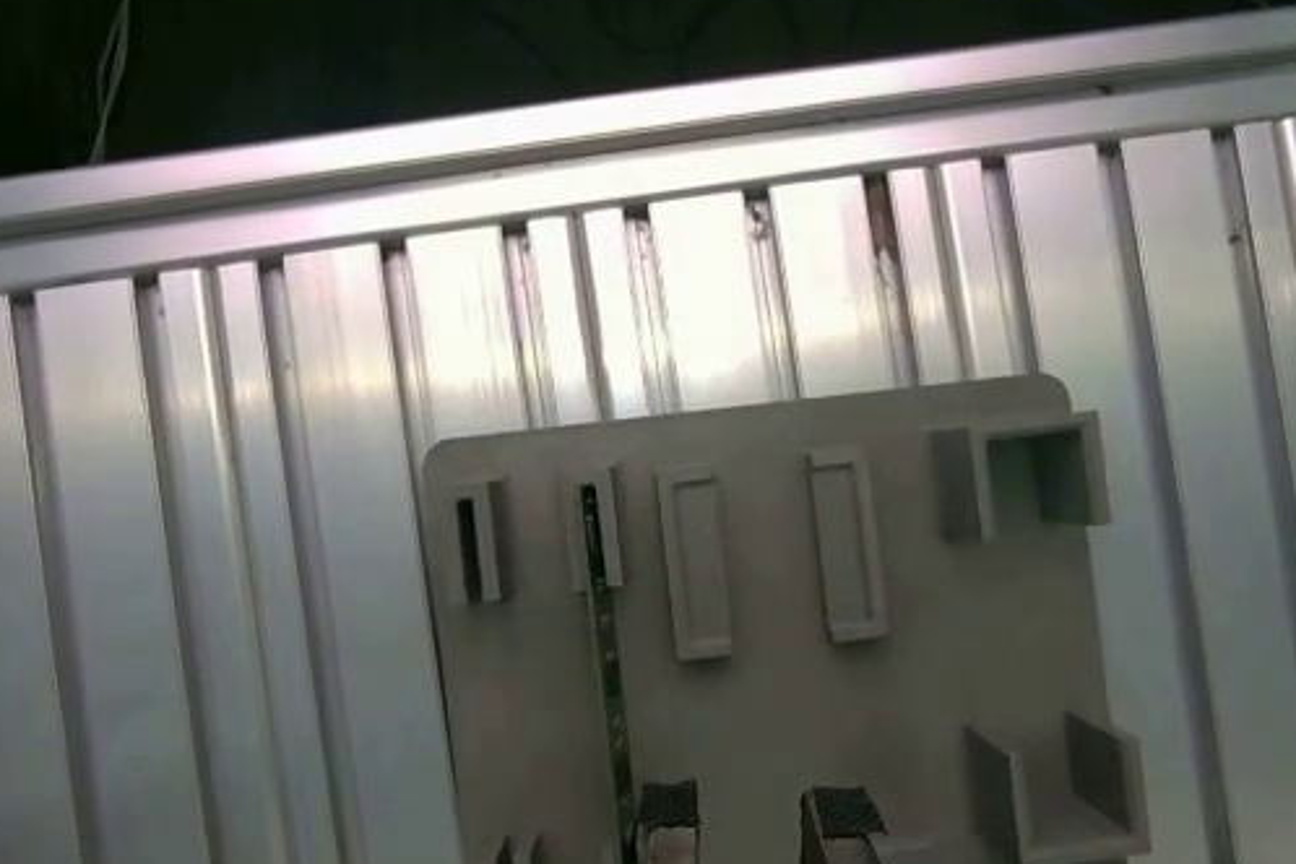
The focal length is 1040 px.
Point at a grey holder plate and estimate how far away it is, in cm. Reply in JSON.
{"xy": [854, 589], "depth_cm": 31.6}
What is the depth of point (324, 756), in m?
0.324
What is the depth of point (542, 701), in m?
0.320
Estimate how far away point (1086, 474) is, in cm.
29.2
